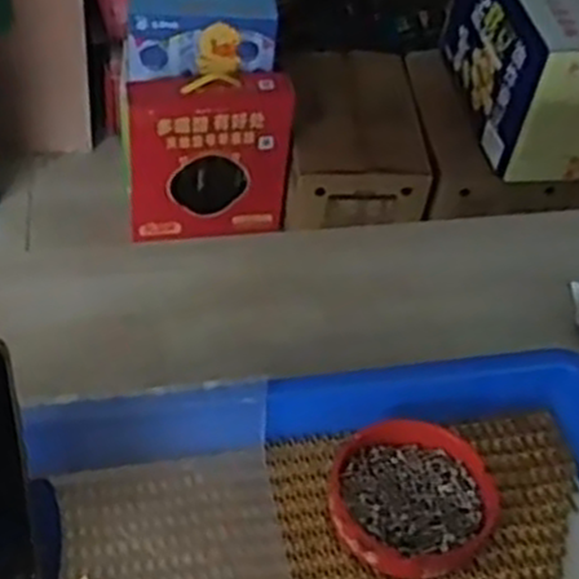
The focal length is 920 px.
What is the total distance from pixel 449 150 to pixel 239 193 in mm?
404

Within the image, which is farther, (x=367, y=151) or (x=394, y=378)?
(x=367, y=151)

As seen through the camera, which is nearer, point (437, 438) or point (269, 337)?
point (437, 438)

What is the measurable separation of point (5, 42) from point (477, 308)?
54.96 inches

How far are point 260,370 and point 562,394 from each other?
9.14 inches

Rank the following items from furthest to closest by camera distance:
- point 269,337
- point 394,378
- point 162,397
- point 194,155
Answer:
1. point 194,155
2. point 269,337
3. point 394,378
4. point 162,397

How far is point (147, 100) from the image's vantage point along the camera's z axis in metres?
1.67

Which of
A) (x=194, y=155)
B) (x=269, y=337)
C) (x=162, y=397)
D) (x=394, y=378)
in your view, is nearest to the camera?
(x=162, y=397)

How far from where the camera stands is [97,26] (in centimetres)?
193.3

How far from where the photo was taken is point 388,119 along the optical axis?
189.1 centimetres

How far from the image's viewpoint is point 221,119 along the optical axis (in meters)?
1.68

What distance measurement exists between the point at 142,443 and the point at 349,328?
0.23m

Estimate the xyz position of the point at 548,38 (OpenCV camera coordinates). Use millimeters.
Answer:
(418, -407, 1602)

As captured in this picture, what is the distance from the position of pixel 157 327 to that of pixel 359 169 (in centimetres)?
108.8

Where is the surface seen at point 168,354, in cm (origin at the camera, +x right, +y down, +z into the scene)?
(-9.6, 5.2, 72.0)

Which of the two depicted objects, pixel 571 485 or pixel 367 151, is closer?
pixel 571 485

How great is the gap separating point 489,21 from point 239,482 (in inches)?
54.00

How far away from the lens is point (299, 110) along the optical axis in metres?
1.77

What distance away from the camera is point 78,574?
531mm

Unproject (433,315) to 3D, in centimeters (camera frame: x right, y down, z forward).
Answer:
(11.2, 2.2, 75.0)

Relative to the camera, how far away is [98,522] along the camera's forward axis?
1.833 ft

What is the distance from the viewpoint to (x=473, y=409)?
0.66 metres

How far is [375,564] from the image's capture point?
54.6 cm
